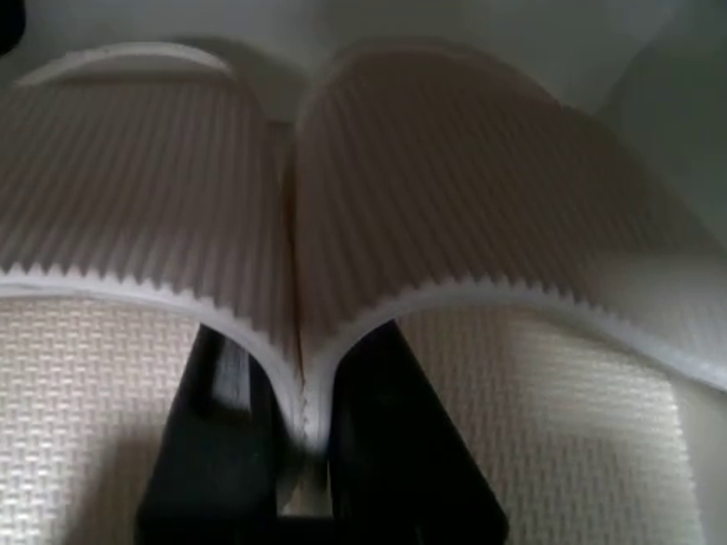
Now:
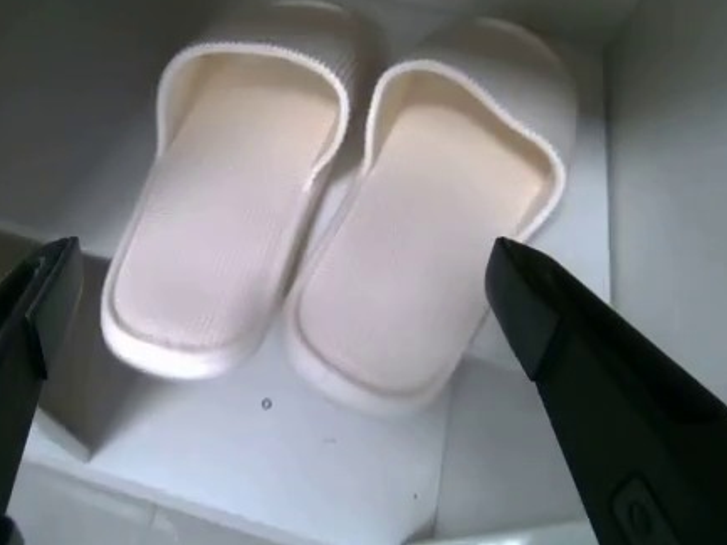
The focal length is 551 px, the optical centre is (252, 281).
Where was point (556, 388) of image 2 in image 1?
on the gripper
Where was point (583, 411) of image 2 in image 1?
on the gripper
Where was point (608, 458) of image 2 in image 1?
on the gripper
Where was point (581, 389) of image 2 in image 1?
on the gripper
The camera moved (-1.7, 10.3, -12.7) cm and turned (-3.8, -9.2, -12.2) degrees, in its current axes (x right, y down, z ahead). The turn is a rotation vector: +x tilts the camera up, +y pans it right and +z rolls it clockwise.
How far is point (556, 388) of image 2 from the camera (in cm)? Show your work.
Same point in image 1: it moves with the camera, so can't triangulate
Estimated depth ≈ 9.8 cm
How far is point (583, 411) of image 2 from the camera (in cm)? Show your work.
Same point in image 1: it moves with the camera, so can't triangulate
Estimated depth ≈ 9.1 cm
